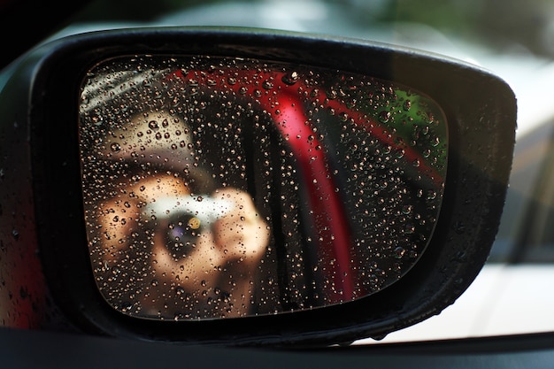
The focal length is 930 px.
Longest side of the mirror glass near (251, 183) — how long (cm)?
17.0
